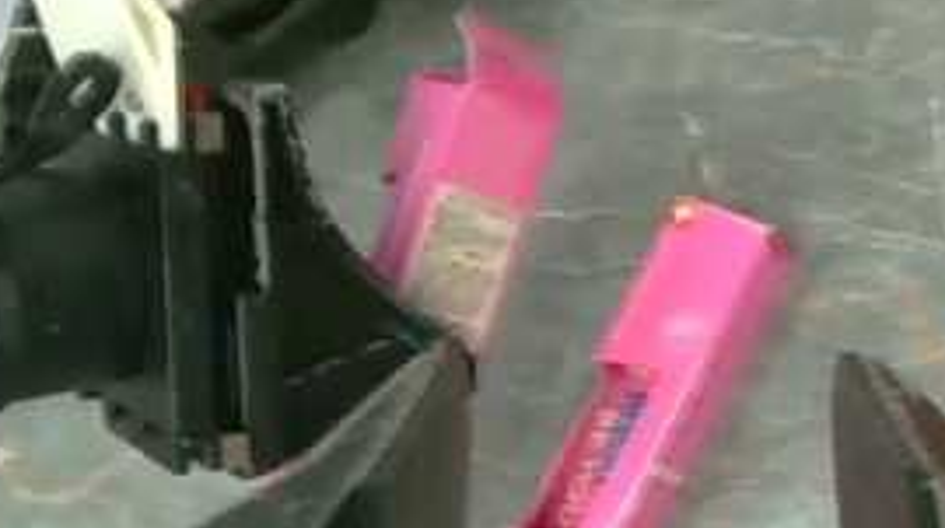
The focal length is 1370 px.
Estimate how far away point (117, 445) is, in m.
0.562
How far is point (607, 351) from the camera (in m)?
0.451
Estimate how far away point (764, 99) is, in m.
0.506
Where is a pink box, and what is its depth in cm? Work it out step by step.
Pixel: (680, 344)
Edges: (569, 445), (674, 501)
Apparent span = √((674 - 569)² + (501 - 445)²) = 119 px
Physical span ≈ 3.9 cm
Distance from the camera = focal length · physical span / apparent span = 1370 · 3.9 / 119 = 44.9 cm
